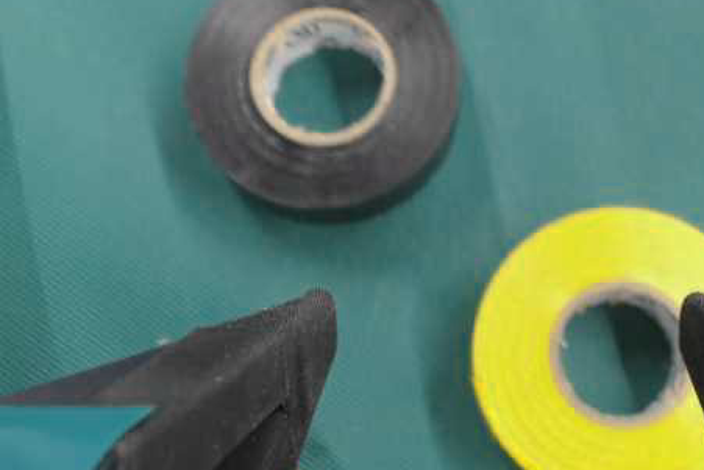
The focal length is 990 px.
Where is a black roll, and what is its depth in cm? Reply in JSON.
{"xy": [376, 164], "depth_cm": 25.1}
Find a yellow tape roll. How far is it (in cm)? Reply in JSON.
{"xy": [618, 255], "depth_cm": 24.8}
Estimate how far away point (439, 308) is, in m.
0.264
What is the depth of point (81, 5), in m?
0.274
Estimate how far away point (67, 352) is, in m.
0.257
